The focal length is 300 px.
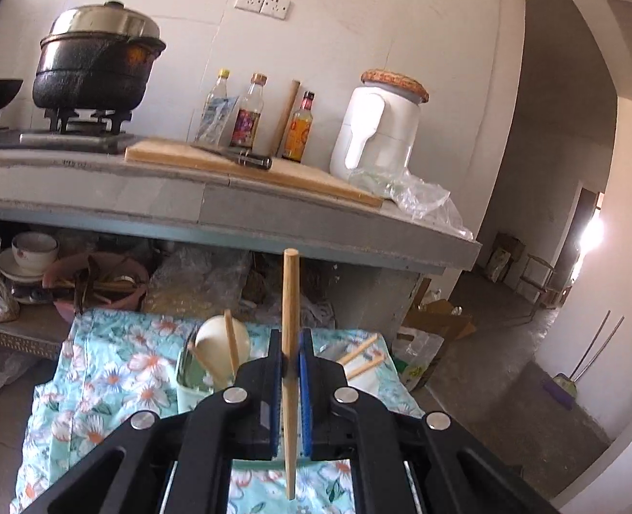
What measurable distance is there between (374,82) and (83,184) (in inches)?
30.56

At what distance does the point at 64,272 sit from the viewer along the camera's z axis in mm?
549

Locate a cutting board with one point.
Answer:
[251, 171]

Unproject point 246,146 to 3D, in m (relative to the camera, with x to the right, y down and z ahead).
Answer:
(-0.183, -0.300, 0.751)

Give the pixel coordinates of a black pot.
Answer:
(96, 60)

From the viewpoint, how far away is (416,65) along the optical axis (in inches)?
37.55

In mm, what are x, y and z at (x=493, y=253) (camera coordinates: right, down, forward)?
(2790, -78, 4056)

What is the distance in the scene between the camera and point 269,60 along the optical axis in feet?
2.597

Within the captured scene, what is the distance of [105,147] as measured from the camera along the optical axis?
37.7cm

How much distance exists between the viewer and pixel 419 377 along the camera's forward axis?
83.8cm

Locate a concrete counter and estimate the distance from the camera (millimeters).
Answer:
[193,185], 365 millimeters

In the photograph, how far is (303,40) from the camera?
793 mm

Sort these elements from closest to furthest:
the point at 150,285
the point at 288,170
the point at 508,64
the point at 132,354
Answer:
the point at 132,354, the point at 288,170, the point at 150,285, the point at 508,64

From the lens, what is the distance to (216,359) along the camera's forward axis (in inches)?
10.75

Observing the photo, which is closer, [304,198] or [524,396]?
[304,198]

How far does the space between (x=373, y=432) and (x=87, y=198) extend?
425mm

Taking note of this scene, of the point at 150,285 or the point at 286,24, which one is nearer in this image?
the point at 150,285

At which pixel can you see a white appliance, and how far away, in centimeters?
(377, 127), 71.5 centimeters

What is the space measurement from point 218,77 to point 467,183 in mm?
1183

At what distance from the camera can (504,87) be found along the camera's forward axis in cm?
113.9

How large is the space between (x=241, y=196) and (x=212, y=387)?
0.827 feet

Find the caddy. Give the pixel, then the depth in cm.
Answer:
[193, 393], 22.6 cm
